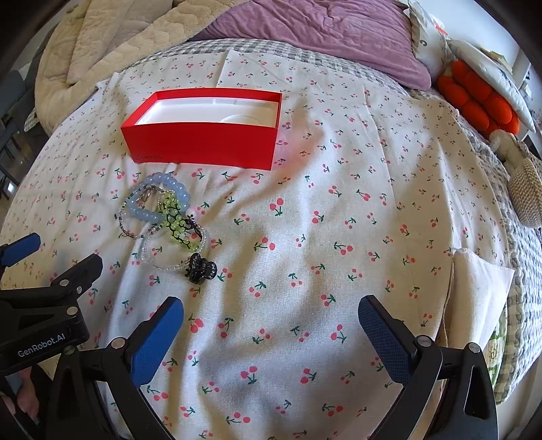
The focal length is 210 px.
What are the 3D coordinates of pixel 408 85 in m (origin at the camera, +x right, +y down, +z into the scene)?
(0.445, -0.500, 0.432)

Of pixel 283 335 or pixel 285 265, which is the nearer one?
pixel 283 335

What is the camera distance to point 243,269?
0.17 metres

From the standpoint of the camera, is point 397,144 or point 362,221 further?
point 397,144

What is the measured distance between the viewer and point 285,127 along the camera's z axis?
0.26 m

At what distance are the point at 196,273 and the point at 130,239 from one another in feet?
0.28

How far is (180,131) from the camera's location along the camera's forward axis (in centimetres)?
17.6

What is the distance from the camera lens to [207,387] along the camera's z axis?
0.13 metres

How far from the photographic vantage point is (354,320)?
0.16 m

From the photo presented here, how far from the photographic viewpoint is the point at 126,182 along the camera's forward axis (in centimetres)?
19.9

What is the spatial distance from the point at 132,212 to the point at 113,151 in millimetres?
121

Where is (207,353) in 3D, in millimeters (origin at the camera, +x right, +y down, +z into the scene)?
(-50, 89, 138)

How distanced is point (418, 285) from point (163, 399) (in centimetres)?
25.6

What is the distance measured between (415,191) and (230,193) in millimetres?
246

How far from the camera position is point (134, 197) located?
19.4 cm

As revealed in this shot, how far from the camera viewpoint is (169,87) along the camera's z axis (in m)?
0.29

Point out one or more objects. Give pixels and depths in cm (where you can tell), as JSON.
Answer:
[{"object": "pale blue bead bracelet", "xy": [184, 198]}, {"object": "cherry-print cloth", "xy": [338, 220], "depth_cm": 20.5}, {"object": "green bead bracelet", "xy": [174, 220]}, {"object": "orange cushion", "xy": [480, 98]}, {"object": "purple pillow", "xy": [322, 30]}, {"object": "open red box", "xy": [203, 142], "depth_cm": 19.0}]

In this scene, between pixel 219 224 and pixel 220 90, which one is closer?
pixel 219 224
